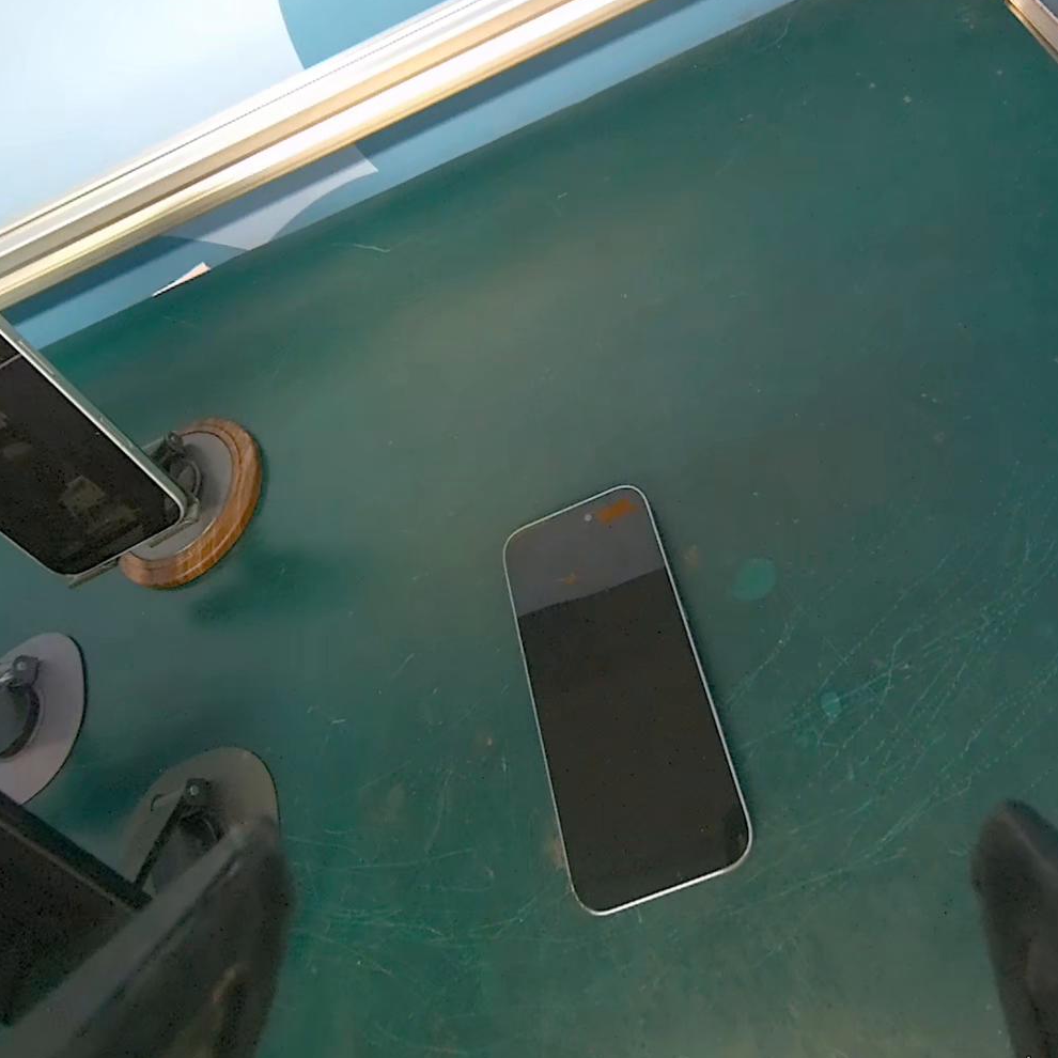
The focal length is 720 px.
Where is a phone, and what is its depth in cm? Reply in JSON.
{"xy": [651, 808], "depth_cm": 27.1}
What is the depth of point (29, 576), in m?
0.417
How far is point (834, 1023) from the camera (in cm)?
23.2
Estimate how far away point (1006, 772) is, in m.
0.248
